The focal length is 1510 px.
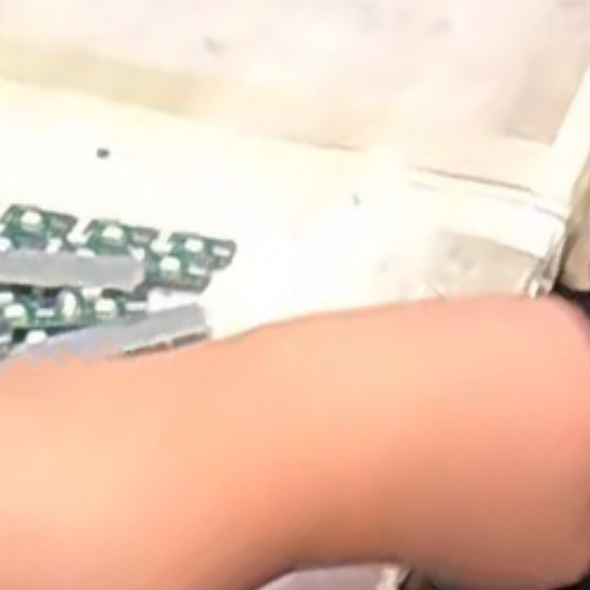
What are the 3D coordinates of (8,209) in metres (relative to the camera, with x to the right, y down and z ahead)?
(-0.104, -0.031, 0.564)

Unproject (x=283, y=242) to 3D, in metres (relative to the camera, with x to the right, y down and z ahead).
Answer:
(-0.004, -0.019, 0.552)

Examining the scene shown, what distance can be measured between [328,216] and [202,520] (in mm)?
257

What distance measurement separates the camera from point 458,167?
0.58m

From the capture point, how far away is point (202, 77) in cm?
63.4

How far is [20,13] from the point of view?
67.4cm

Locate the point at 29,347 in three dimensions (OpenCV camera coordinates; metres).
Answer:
(-0.087, 0.017, 0.510)

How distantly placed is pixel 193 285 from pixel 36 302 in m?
0.05

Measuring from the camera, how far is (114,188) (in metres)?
0.58

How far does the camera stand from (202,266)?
21.36 inches

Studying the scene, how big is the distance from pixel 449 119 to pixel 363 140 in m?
0.04

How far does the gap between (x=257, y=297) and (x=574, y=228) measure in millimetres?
128

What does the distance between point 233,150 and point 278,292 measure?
0.278ft

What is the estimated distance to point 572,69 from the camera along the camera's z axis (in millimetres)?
626

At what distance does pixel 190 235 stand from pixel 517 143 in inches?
5.36

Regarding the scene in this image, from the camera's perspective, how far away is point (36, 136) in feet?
1.98

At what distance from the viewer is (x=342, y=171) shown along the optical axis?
580mm

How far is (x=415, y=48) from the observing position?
0.64 metres
